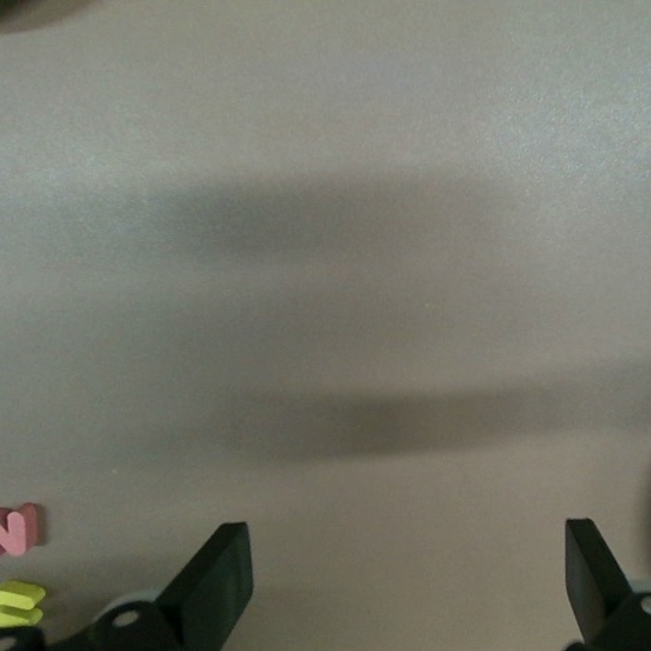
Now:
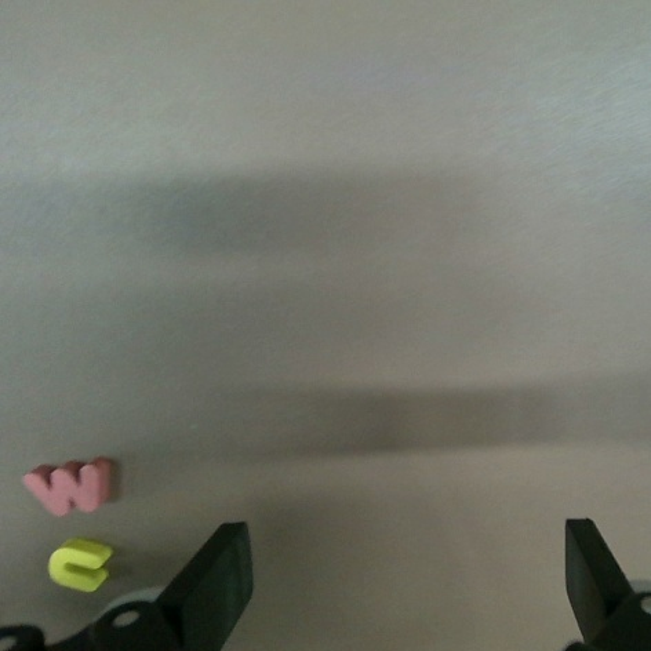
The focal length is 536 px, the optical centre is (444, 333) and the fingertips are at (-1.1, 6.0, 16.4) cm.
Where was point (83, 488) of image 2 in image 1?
[11, 534]
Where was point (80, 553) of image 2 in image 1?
[13, 595]
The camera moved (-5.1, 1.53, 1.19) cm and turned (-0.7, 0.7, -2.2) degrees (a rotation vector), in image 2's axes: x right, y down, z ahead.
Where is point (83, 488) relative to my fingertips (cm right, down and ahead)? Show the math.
Match in image 1: (11, 534)
Lens distortion: small
Without the rotation = (11, 534) rotated by (0.7, -0.7, 2.2) degrees = (-5, 512)
Shift in x = -5 - 83 = -88 px
Pixels from centre = -5 - 444 = -449 px
Depth = (focal length * move right - pixels from centre * move ahead) / shift = (536 * (-5.1) - (-449) * 1.19) / (-88) = (-2733.6 - (-534.31)) / (-88) = -2199.29 / (-88) = 25.0 cm
Right of the camera ≈ -17.1 cm
Down from the camera ≈ 7.4 cm
Offset = (right, down, depth) - fingertips = (-17.1, 7.4, 25.0) - (-1.1, 6.0, 16.4) = (-16.0, 1.4, 8.6) cm
If I closed now, would that point be between the fingertips? no
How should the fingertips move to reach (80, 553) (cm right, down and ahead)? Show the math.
Match in image 1: (13, 595)
Lens distortion: small
Without the rotation = (13, 595) rotated by (0.7, -0.7, 2.2) degrees = (-5, 573)
Shift in x = -5 - 80 = -85 px
Pixels from centre = -5 - 444 = -449 px
Depth = (focal length * move right - pixels from centre * move ahead) / shift = (536 * (-5.1) - (-449) * 1.19) / (-85) = (-2733.6 - (-534.31)) / (-85) = -2199.29 / (-85) = 25.9 cm
Right of the camera ≈ -17.8 cm
Down from the camera ≈ 10.8 cm
Offset = (right, down, depth) - fingertips = (-17.8, 10.8, 25.9) - (-1.1, 6.0, 16.4) = (-16.7, 4.8, 9.5) cm
If I closed now, would that point be between the fingertips? no
